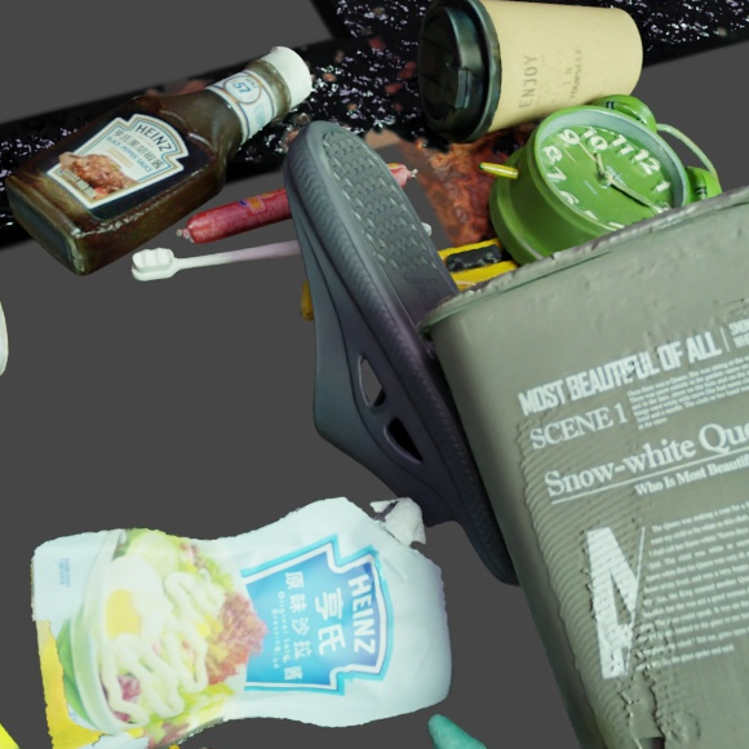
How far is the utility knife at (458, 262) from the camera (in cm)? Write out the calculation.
Opposite edges: (300, 301), (510, 257)
Real size across the view ≈ 12.6 cm
Size in pixels = √((510 - 300)² + (301 - 257)²) = 215 px
Focal length ≈ 1180 px
Distance = focal length · real size / size in pixels = 1180 · 12.6 / 215 = 69.2 cm
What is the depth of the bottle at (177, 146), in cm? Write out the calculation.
Opposite edges: (30, 235), (308, 67)
Real size across the view ≈ 19.2 cm
Size in pixels = √((308 - 30)² + (235 - 67)²) = 325 px
Distance = focal length · real size / size in pixels = 1180 · 19.2 / 325 = 69.7 cm
